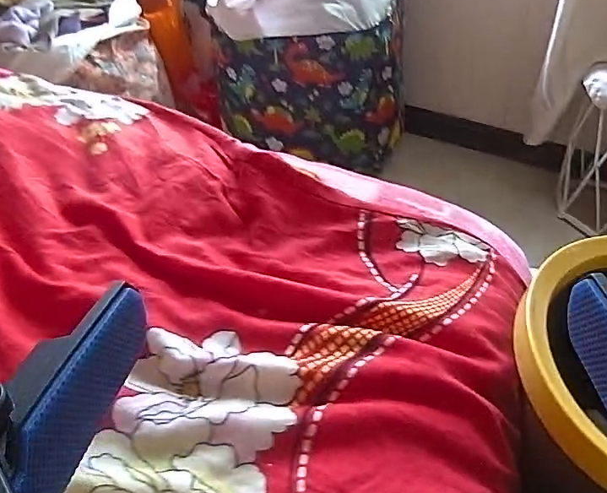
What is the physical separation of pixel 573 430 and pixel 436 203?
279 mm

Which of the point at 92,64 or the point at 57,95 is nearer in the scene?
the point at 57,95

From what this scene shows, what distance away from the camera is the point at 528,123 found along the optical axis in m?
1.475

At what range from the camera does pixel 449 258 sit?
15.60 inches

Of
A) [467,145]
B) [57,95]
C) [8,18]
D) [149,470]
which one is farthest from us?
[467,145]

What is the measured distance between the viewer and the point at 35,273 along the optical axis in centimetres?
32.9

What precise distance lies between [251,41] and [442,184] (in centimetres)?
67.0

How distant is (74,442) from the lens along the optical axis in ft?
0.269

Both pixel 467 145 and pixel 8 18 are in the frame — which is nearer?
pixel 8 18

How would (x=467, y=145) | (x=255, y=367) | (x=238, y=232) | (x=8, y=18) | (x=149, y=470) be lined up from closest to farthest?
(x=149, y=470) → (x=255, y=367) → (x=238, y=232) → (x=8, y=18) → (x=467, y=145)

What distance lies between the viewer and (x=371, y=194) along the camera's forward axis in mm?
470

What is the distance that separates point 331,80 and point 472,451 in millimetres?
1058

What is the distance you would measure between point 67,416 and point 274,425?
7.66 inches

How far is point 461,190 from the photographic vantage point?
1.426 m

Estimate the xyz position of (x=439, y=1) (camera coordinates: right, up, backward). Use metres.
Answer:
(0.398, 0.715, -1.373)

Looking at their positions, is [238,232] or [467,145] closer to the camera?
[238,232]

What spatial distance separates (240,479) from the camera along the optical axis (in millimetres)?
243

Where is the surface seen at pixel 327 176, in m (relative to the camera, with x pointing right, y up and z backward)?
(0.023, 0.068, -0.498)

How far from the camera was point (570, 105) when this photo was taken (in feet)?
4.210

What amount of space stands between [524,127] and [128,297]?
160.5cm

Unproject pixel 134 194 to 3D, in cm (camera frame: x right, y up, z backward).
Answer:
(-14.2, 3.9, -41.9)

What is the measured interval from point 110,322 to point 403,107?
4.833ft

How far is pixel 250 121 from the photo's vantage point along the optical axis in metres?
1.369
